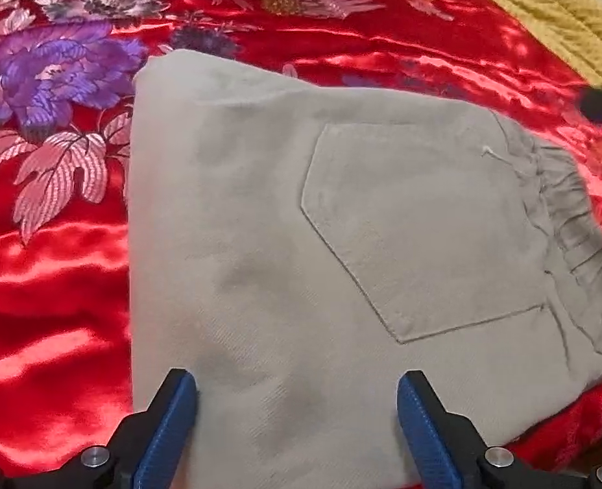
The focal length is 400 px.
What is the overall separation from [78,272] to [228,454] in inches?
4.43

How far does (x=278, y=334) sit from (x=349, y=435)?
0.135 ft

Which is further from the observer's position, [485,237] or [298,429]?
[485,237]

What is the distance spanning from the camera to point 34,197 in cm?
18.3

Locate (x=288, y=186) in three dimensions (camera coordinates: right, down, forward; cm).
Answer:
(-0.5, -2.5, 16.7)

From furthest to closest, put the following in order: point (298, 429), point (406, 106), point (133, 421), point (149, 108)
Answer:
point (406, 106) → point (149, 108) → point (298, 429) → point (133, 421)

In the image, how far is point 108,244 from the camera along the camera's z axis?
0.176 m

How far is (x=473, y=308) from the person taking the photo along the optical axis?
0.165 meters

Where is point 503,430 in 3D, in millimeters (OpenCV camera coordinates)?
(83, 74, 135)

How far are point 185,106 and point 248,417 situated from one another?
0.137 meters

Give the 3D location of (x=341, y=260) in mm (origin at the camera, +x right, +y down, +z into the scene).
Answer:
(16, 6, 157)

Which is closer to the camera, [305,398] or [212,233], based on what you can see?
[305,398]

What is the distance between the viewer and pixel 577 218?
0.711 ft

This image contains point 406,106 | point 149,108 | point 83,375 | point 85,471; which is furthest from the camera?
point 406,106

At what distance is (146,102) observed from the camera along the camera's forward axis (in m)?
0.185

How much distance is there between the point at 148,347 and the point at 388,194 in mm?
123

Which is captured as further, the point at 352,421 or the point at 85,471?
the point at 352,421

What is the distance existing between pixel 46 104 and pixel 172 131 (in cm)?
14.8

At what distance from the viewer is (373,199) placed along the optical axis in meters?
0.178

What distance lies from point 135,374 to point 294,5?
42.7 cm

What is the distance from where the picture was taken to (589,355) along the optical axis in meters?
0.169

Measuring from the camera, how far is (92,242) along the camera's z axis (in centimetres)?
17.5

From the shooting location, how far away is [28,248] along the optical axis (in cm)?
16.4
